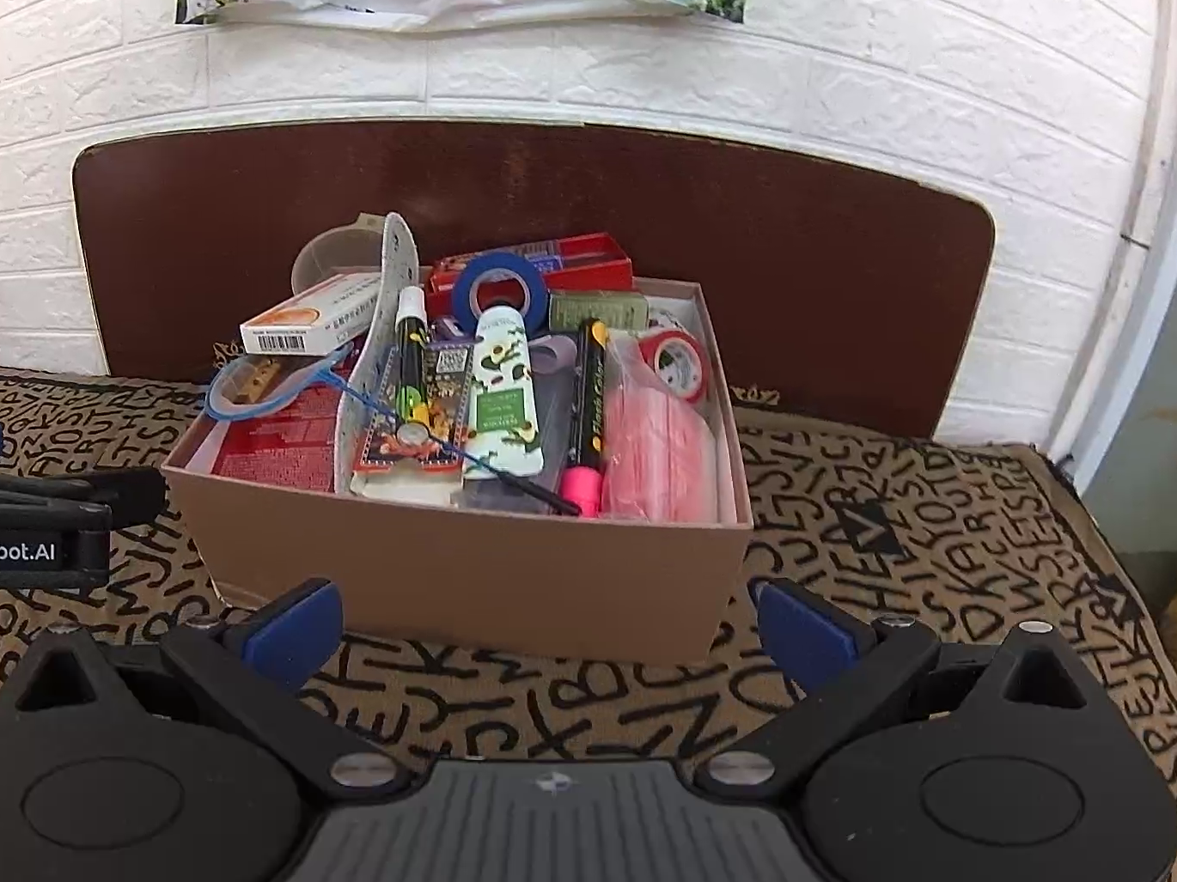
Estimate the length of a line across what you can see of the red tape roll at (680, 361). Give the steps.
True size: about 4.9 cm
Edges: (649, 329), (704, 388)
Apparent size = sqrt((704 - 649)^2 + (388 - 329)^2) = 81 px
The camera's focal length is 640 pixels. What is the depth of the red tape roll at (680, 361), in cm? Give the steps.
Depth = focal length * true size / apparent size = 640 * 4.9 / 81 = 38.7 cm
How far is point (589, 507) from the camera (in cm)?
30.1
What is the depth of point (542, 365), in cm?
34.7
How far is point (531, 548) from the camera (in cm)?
29.2
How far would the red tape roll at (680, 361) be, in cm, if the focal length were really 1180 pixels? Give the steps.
Depth = focal length * true size / apparent size = 1180 * 4.9 / 81 = 71.4 cm
